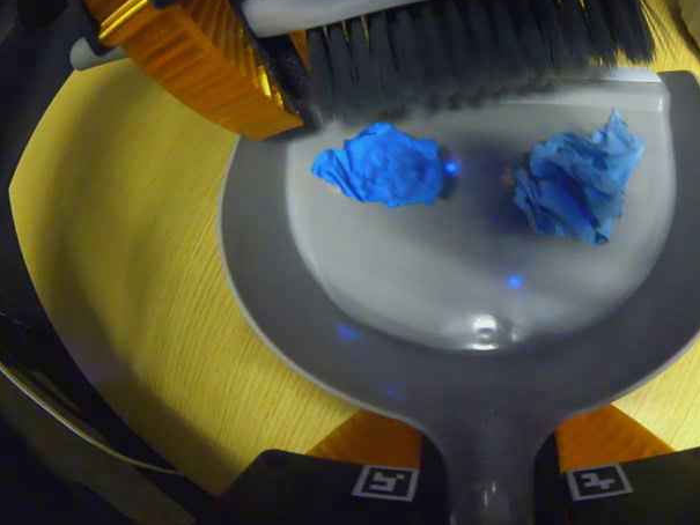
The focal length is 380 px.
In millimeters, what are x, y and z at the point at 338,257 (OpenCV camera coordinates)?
(-5, -2, 160)

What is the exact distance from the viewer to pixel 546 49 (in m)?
0.096

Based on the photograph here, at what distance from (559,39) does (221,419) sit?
24.9cm

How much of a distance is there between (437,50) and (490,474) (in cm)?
14.9

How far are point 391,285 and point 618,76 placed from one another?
0.146m

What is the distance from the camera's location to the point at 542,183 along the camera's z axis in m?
0.124

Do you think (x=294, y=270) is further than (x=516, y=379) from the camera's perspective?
Yes

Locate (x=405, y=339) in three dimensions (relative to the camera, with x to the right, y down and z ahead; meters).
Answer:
(0.021, 0.035, 0.145)

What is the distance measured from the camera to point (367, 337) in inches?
5.77

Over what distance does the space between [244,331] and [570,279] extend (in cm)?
15.2

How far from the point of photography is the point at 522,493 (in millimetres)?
69

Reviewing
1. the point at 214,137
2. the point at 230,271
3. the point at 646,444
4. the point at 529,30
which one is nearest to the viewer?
the point at 646,444

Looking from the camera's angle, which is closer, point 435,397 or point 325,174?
point 435,397

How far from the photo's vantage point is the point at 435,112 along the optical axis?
14.8 cm

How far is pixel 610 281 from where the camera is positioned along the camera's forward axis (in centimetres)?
11.8

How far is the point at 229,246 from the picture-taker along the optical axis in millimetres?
142

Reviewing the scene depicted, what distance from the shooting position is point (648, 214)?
11.2cm

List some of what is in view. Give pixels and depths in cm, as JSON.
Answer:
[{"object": "dustpan", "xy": [480, 379], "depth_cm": 11.9}, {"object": "broom", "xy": [469, 61], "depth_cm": 10.6}]
